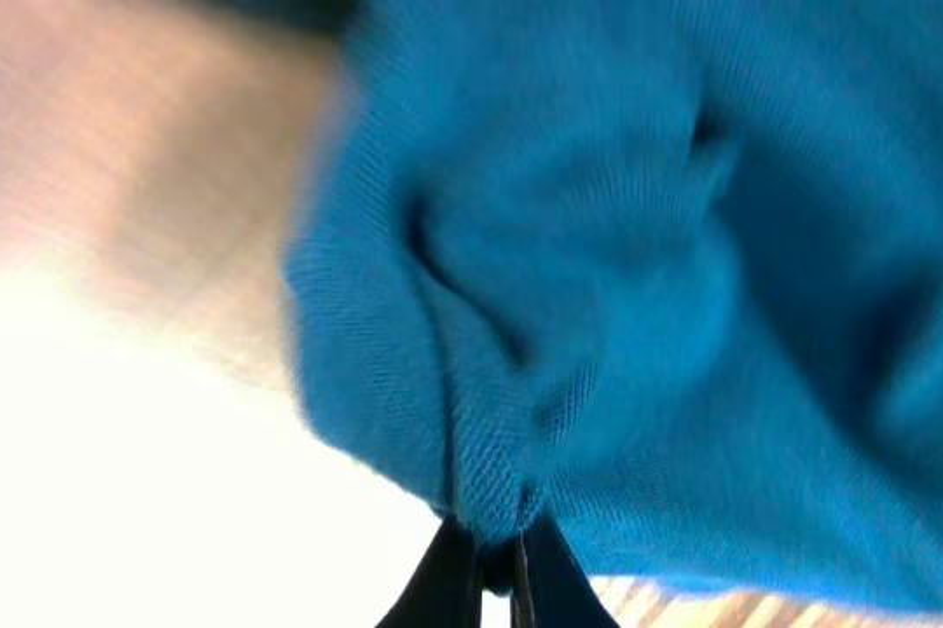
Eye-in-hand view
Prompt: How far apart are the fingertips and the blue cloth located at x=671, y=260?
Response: Approximately 3.0 inches

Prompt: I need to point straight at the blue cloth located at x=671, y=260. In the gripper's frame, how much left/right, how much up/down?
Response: Right by 1.7 inches and up by 1.0 inches

